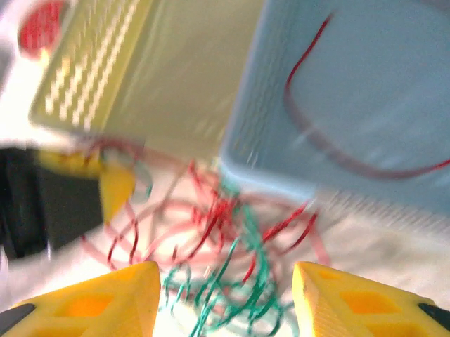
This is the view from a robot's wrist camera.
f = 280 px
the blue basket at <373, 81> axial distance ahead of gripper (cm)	18.7
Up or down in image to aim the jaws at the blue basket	up
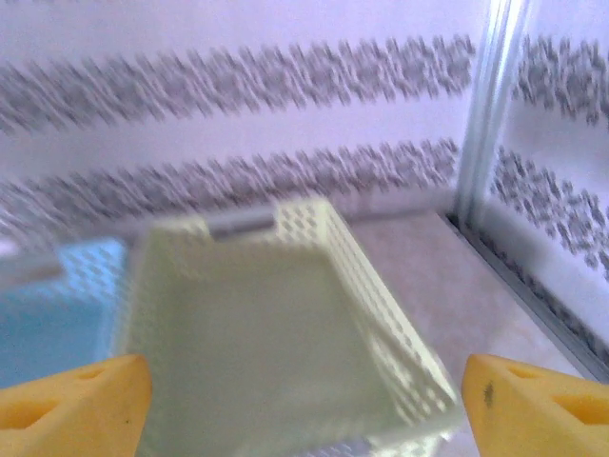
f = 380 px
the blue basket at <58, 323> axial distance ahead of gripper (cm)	24.6
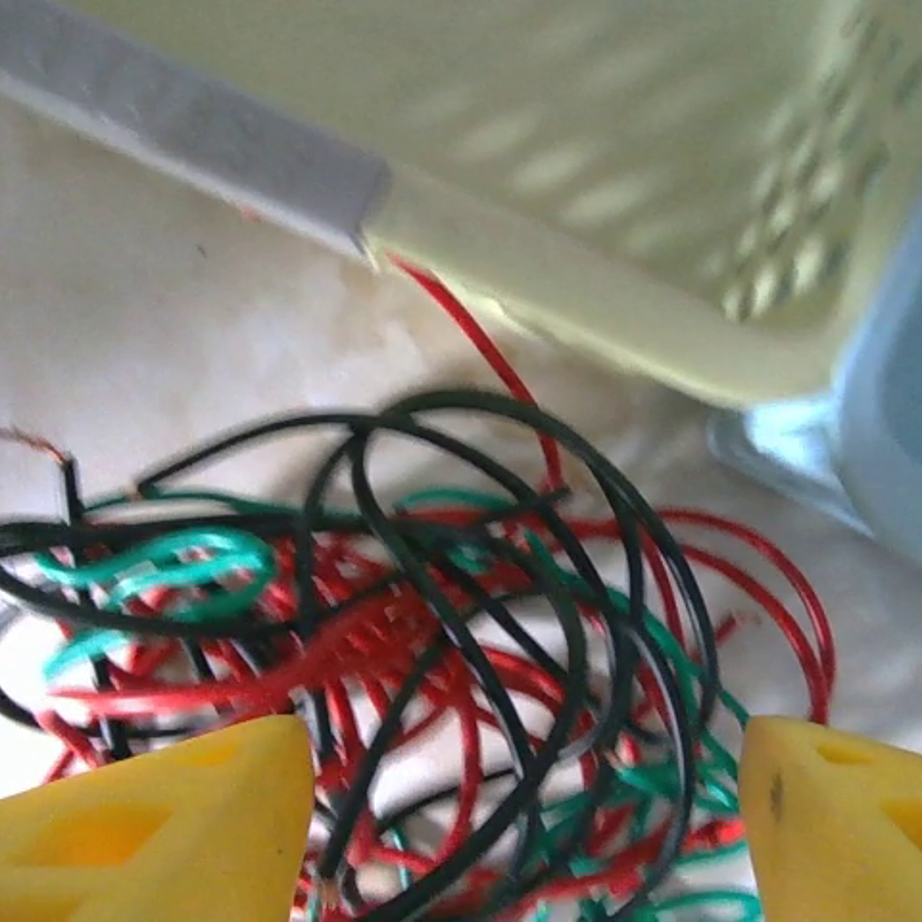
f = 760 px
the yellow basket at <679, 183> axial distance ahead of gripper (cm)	12.0
